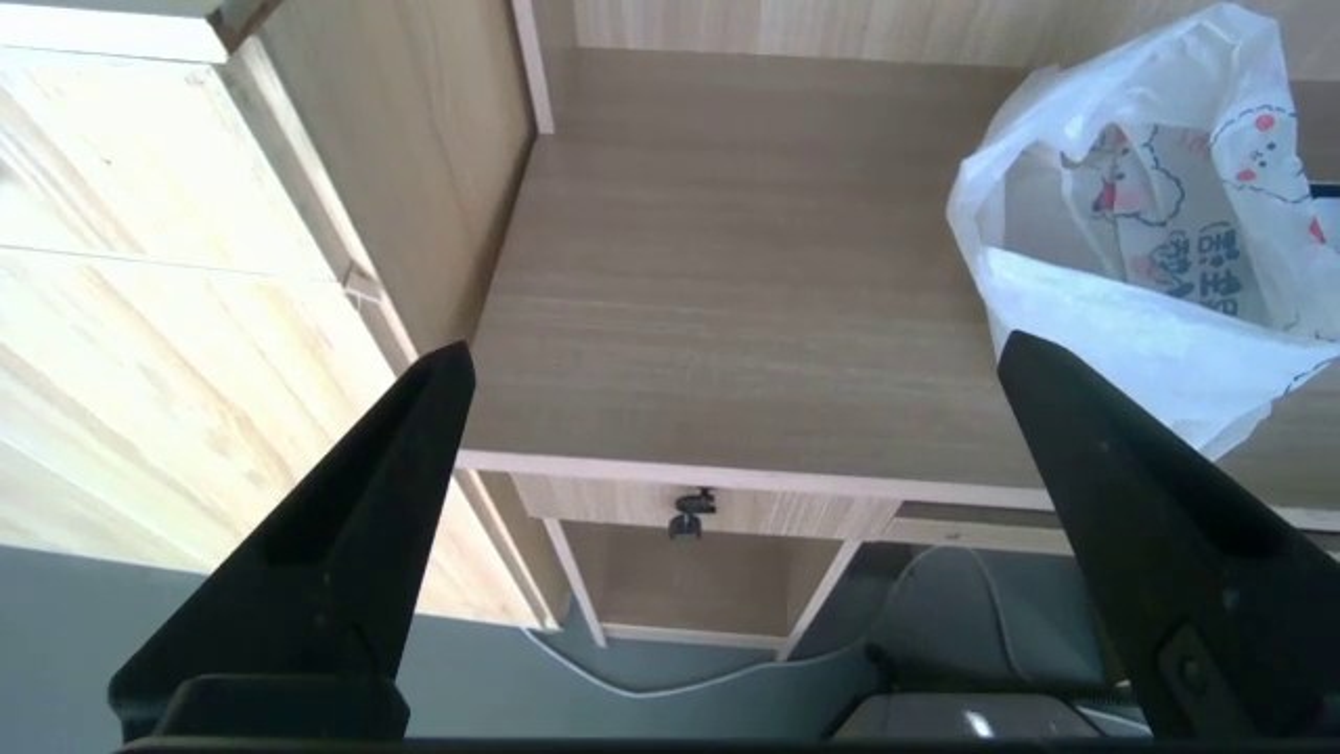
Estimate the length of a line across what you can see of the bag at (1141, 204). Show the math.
Actual size: about 27.5 cm
Edges: (1090, 61), (1229, 450)
Size in the image = sqrt((1229 - 1090)^2 + (450 - 61)^2) = 413 px
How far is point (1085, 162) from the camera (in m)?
0.59
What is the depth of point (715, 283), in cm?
53.4
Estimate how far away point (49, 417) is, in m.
0.60
